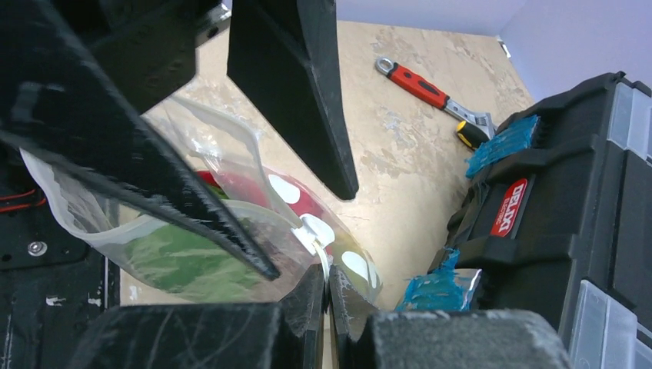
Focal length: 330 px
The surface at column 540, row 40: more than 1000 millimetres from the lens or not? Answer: no
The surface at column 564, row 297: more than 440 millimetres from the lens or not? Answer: no
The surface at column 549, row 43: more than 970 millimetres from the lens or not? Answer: no
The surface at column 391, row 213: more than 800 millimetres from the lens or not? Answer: no
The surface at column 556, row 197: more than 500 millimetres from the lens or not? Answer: no
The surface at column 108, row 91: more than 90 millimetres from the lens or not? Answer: no
